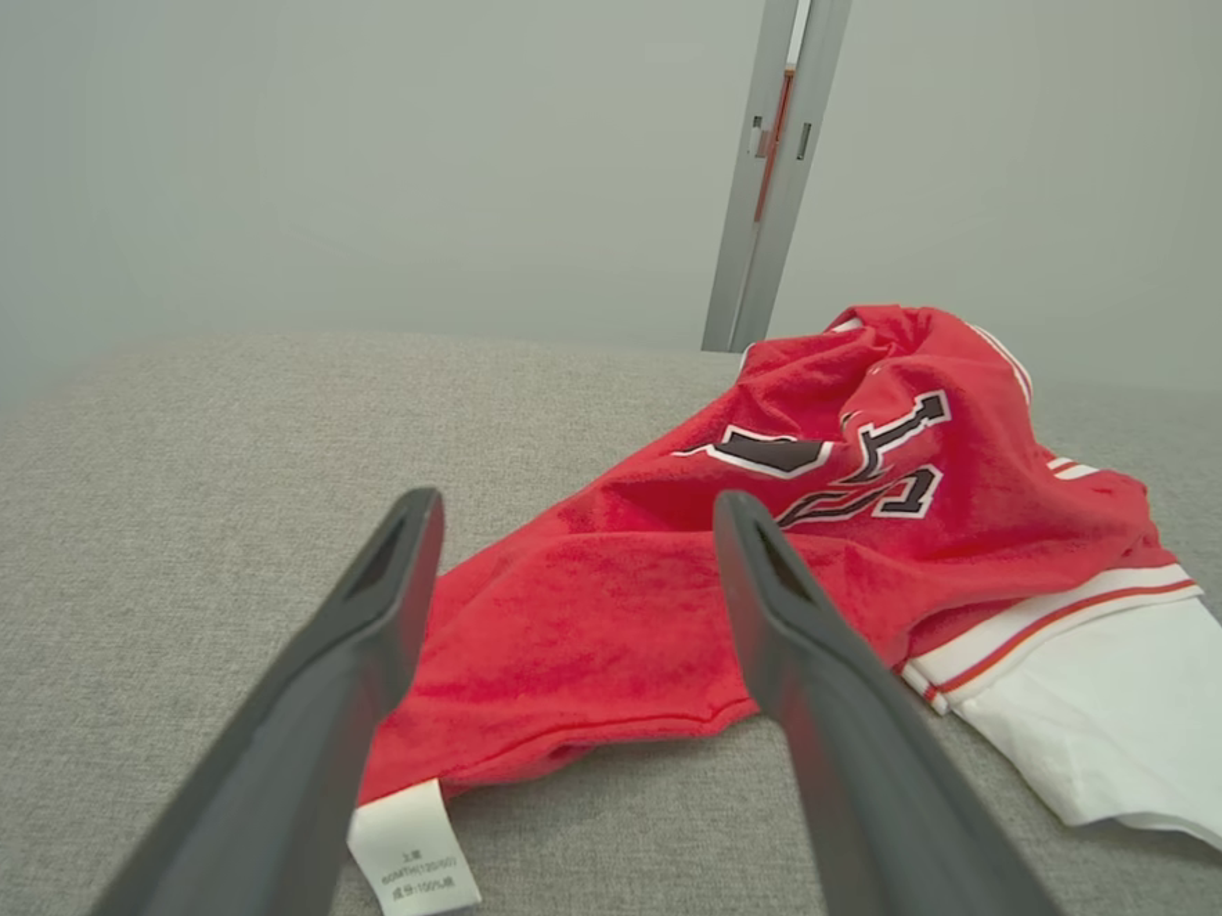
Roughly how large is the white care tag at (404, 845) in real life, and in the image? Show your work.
Actual size ≈ 3.3 cm
Edge pixels: (386, 797), (431, 915)
Size in pixels = √((431 − 386)² + (915 − 797)²) = 126 px
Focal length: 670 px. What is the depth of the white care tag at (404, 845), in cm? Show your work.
Depth = focal length × actual size ÷ size in pixels = 670 × 3.3 ÷ 126 = 17.5 cm
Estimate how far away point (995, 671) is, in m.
0.231
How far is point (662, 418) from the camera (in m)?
0.384
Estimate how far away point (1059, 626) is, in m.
0.256
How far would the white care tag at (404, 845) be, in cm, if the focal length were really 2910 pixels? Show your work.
Depth = focal length × actual size ÷ size in pixels = 2910 × 3.3 ÷ 126 = 76.2 cm
